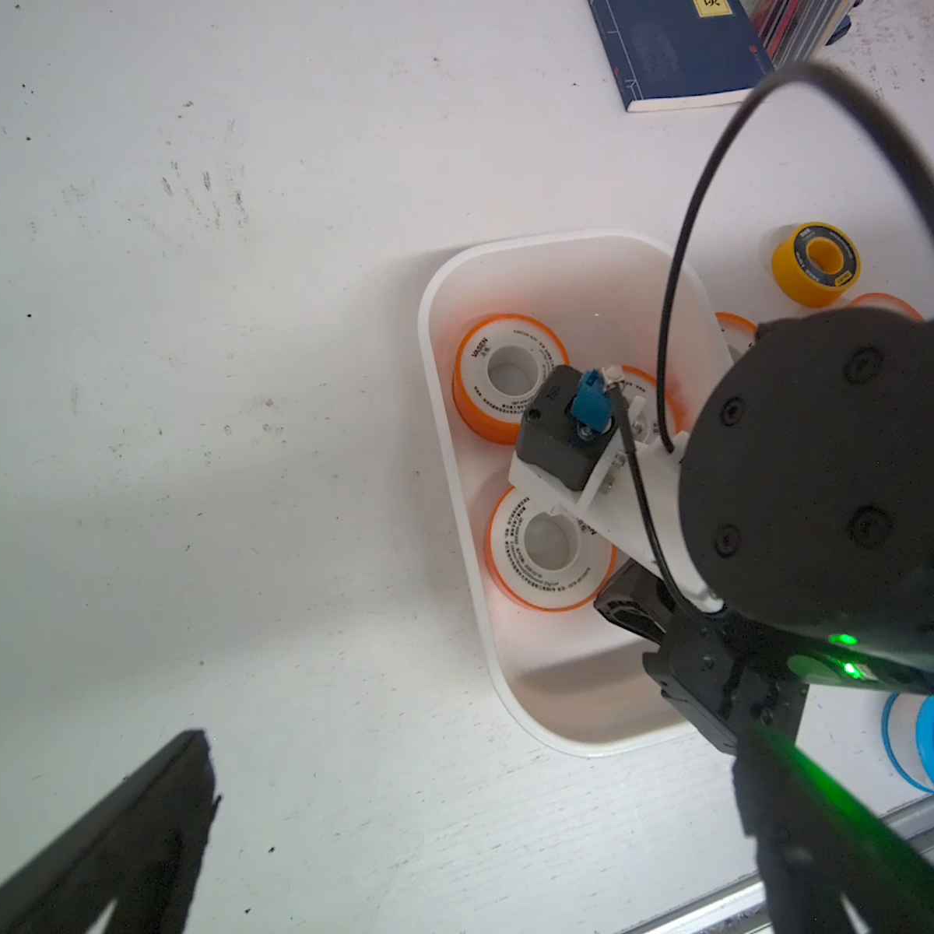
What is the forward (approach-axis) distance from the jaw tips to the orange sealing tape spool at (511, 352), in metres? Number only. 0.248
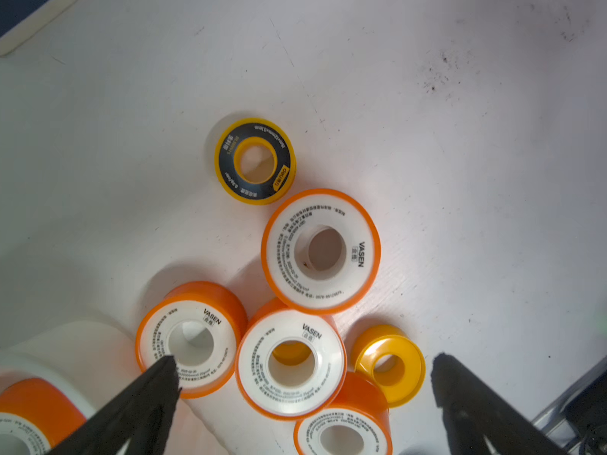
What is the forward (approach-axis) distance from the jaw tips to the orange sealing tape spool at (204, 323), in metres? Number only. 0.067
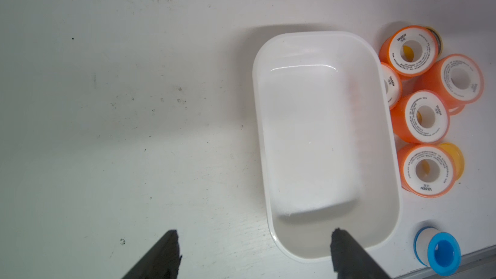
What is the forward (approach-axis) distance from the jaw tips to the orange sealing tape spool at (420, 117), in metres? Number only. 0.214
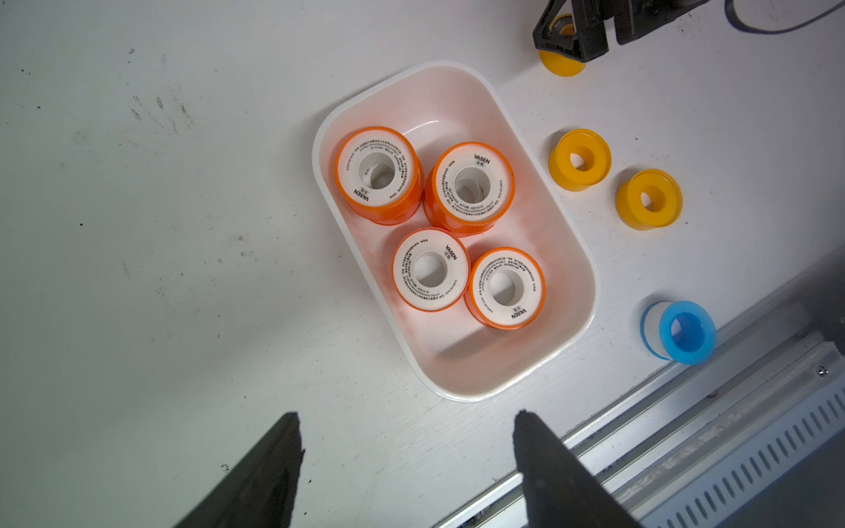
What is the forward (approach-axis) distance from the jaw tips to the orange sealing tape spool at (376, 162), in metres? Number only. 0.205
